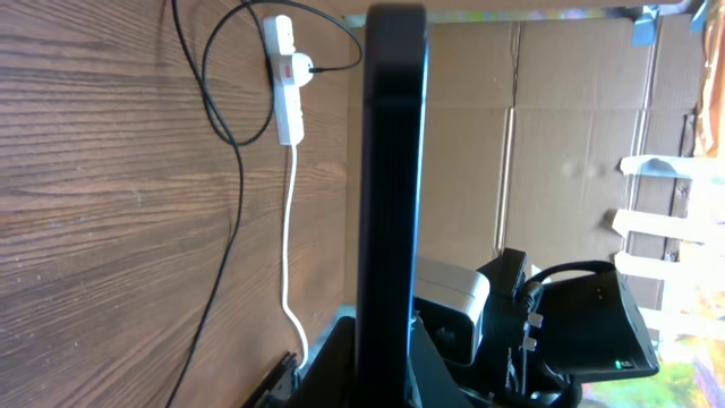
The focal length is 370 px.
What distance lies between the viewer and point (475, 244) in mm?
1026

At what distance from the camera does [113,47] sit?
32.3 centimetres

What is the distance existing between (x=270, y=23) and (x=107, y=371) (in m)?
0.50

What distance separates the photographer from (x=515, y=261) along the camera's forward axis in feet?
0.57

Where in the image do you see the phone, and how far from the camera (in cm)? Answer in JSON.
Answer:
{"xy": [390, 170], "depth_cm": 5.2}

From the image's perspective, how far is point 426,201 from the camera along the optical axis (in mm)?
1038

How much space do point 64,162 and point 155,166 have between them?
0.309 feet

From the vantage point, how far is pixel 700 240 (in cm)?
89.8

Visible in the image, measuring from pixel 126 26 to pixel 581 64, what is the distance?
3.162ft

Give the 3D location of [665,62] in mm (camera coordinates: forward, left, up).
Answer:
(862, -714, 335)

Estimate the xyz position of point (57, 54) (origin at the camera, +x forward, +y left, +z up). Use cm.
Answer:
(27.7, 23.3, 11.4)

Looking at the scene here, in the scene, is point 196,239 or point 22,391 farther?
point 196,239

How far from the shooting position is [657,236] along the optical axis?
0.92 meters

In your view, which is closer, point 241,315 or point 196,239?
point 196,239

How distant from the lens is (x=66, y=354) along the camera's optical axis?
298mm

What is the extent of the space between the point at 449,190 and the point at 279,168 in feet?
1.75

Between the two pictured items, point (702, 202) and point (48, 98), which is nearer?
point (48, 98)

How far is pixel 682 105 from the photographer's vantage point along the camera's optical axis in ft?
2.84
